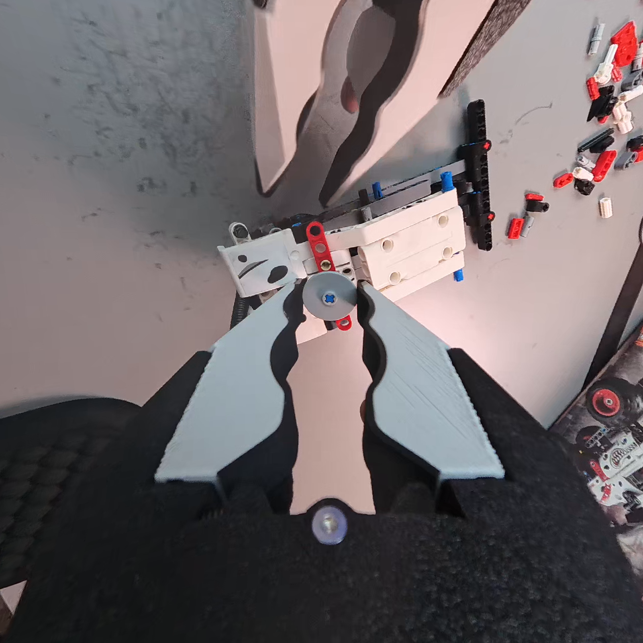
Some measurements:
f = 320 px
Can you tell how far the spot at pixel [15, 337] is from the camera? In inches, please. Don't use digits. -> eight inches
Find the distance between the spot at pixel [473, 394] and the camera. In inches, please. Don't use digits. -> three inches
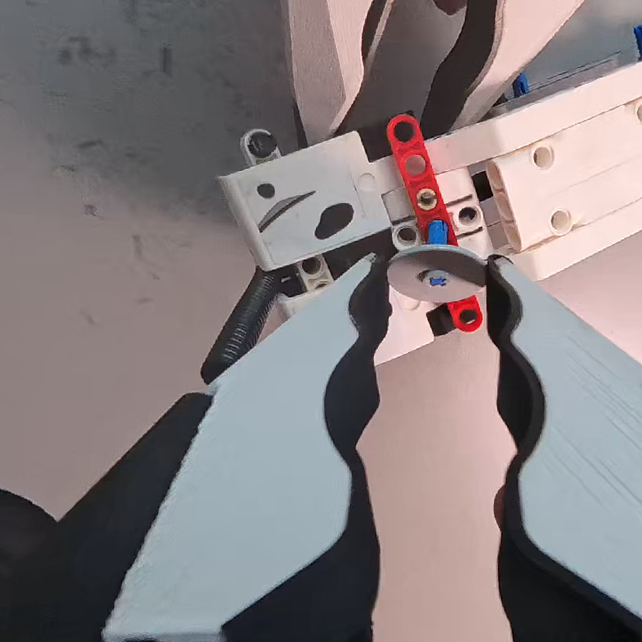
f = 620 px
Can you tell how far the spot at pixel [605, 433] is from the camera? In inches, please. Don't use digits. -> three inches
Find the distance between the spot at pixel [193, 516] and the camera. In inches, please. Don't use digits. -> three inches
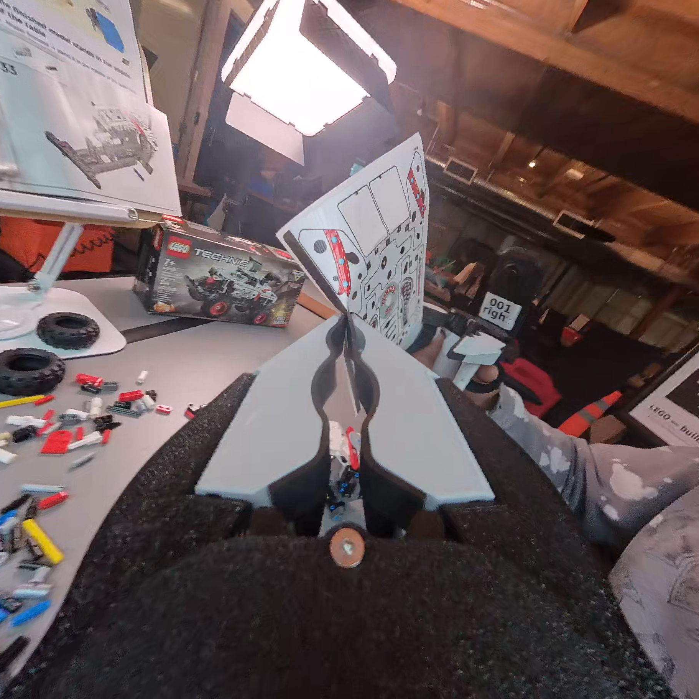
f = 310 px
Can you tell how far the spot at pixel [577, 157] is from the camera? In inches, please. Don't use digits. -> one hundred thirty inches
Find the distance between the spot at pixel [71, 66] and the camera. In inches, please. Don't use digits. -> twelve inches
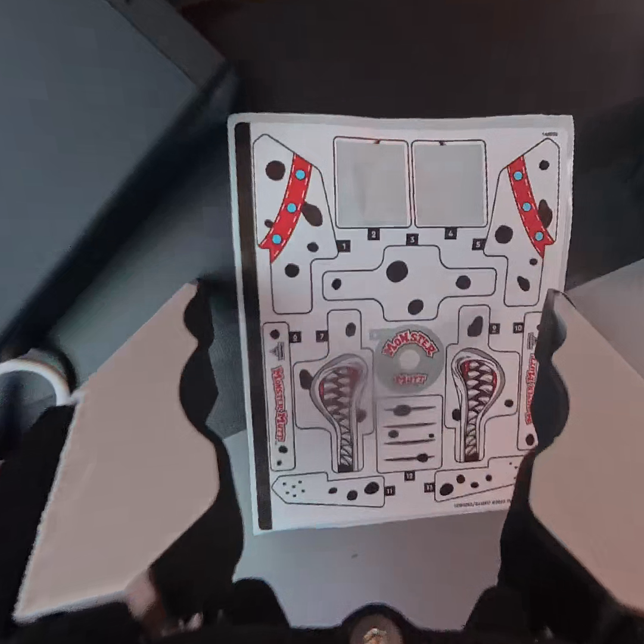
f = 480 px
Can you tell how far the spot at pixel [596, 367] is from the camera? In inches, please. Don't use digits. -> four inches
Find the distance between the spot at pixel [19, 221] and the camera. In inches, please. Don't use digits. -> five inches
